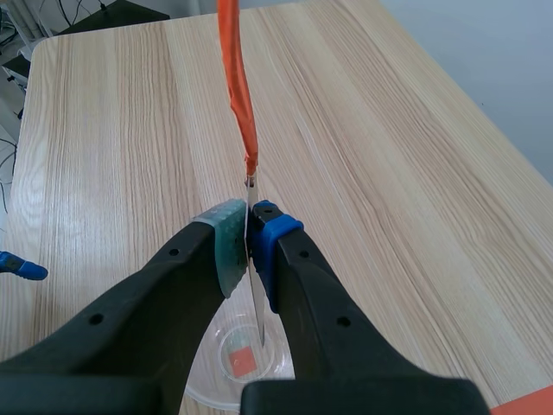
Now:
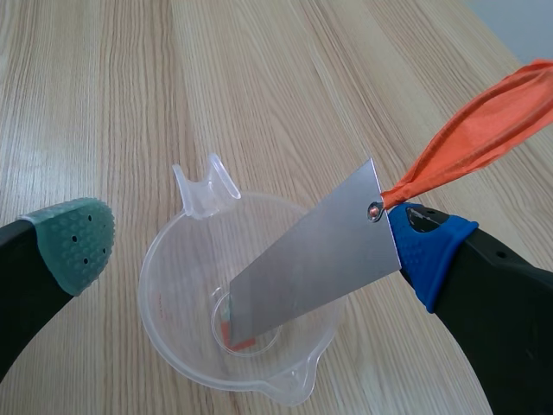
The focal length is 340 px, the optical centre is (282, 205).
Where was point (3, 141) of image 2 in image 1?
[49, 214]
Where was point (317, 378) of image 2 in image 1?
hidden
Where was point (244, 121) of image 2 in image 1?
[241, 181]
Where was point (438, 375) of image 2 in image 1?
hidden
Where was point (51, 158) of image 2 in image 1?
[88, 226]
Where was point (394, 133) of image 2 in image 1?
[366, 182]
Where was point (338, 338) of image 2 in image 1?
hidden
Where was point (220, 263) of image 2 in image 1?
[227, 304]
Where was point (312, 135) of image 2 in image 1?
[297, 189]
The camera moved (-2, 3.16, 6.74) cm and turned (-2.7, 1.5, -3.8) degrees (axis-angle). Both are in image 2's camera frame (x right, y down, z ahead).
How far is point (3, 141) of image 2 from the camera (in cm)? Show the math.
In image 1: (49, 214)
Lens distortion: too large to triangulate
Estimated depth ≈ 29.0 cm
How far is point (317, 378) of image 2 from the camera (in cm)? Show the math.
In image 1: hidden, so can't triangulate
Estimated depth ≈ 21.8 cm
